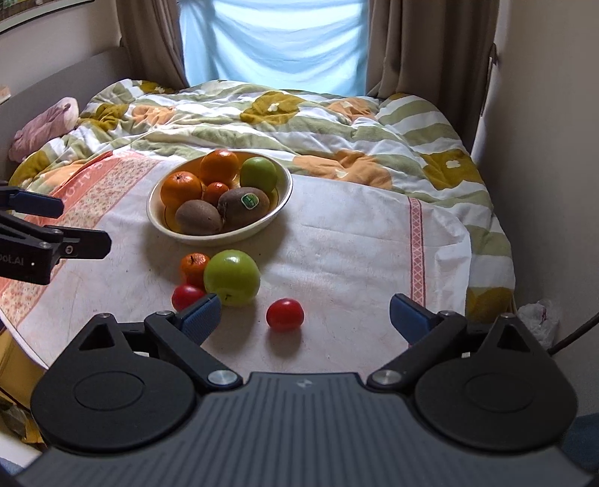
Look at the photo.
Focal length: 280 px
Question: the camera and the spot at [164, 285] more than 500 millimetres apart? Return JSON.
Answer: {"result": false}

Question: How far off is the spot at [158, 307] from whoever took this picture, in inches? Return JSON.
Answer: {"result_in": 10.2}

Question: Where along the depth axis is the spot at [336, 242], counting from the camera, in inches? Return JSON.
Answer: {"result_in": 13.1}

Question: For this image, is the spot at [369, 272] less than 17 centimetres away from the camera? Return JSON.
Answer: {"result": false}

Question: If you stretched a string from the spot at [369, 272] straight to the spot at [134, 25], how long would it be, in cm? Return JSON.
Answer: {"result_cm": 192.1}

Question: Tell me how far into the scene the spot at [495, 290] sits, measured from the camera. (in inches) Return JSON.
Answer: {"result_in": 18.0}

